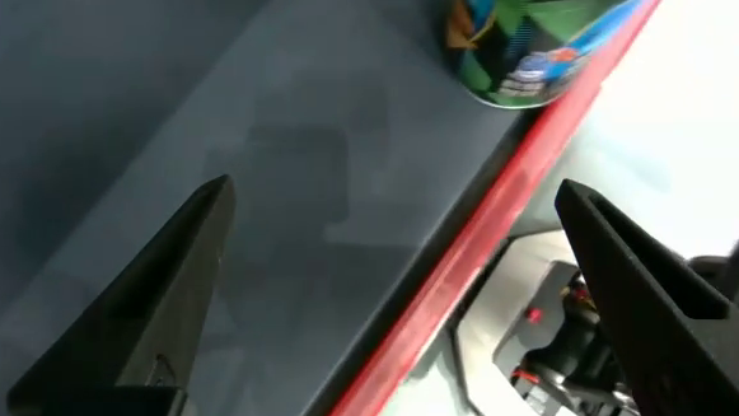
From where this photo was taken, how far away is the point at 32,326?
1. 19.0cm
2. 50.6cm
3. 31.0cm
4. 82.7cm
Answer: 1. 19.0cm
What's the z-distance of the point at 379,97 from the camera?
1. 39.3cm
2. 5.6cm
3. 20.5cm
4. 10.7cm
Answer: 3. 20.5cm
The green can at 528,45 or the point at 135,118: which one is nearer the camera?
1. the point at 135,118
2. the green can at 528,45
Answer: 2. the green can at 528,45
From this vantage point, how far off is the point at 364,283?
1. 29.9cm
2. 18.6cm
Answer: 2. 18.6cm
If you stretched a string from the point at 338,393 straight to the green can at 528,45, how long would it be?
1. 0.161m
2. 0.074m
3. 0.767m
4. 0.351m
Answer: 1. 0.161m
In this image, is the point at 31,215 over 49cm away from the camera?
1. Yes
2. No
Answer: 2. No
